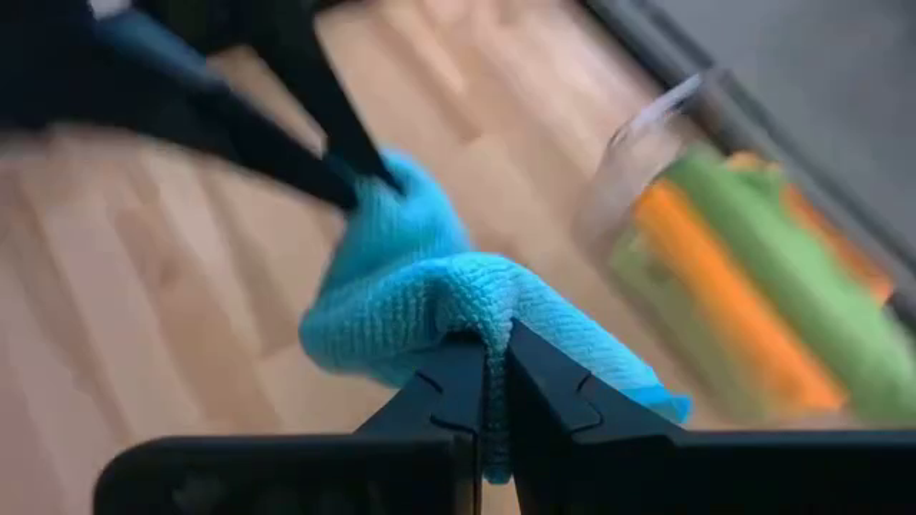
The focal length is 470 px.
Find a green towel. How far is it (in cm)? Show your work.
Location: (653, 286)
Opposite edges: (617, 243), (760, 418)
Apparent span = √((760 - 617)² + (418 - 243)²) = 226 px
Actual span ≈ 16.2 cm
Depth = focal length · actual span / apparent span = 470 · 16.2 / 226 = 33.7 cm
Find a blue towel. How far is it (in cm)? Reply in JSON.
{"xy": [415, 288], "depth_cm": 9.5}
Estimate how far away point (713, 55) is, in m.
0.474
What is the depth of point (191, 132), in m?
0.094
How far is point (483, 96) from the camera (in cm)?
44.6
